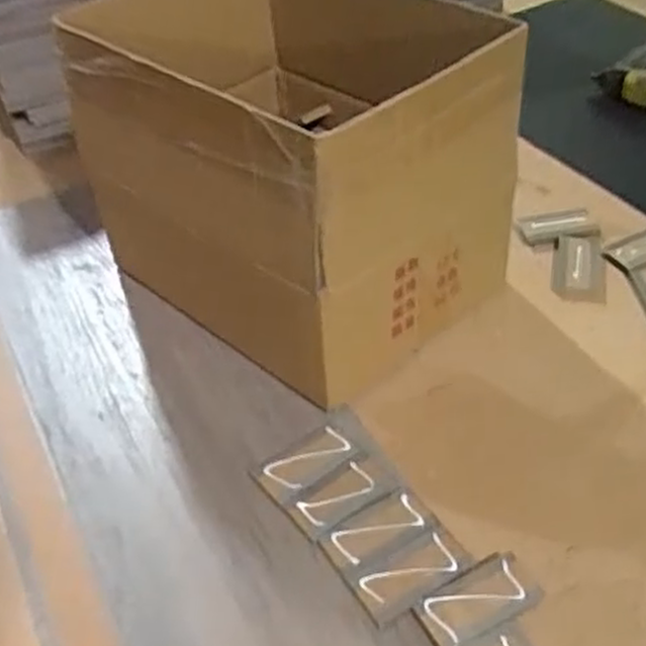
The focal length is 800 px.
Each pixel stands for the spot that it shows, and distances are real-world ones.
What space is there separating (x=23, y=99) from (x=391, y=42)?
0.46m

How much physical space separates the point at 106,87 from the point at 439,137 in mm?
271

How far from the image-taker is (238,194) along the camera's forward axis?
59.5cm

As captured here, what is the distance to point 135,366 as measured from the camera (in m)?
0.71

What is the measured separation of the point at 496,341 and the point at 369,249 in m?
0.18

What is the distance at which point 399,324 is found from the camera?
2.168 ft

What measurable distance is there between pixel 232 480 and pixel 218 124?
0.862 ft

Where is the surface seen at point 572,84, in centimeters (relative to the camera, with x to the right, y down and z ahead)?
(32.9, -31.4, 105.1)

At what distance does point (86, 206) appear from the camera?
2.893 feet

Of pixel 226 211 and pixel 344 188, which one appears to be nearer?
pixel 344 188

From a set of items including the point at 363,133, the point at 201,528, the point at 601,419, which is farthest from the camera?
the point at 601,419

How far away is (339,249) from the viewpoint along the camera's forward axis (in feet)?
1.87

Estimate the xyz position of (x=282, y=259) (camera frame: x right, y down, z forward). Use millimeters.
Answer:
(-30, -47, 597)

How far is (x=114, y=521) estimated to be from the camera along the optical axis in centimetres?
58.1

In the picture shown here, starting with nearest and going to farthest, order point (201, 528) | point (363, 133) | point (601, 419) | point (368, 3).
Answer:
point (363, 133), point (201, 528), point (601, 419), point (368, 3)

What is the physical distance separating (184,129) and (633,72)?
2.194 feet

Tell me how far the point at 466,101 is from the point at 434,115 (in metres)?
0.04

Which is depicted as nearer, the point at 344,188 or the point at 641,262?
the point at 344,188

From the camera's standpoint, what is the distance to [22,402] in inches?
26.04

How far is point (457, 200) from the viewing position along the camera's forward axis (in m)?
0.65

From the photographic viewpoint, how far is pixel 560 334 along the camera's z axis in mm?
717

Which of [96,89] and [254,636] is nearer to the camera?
[254,636]

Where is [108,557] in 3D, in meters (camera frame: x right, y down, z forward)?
(-0.149, 0.164, 0.560)
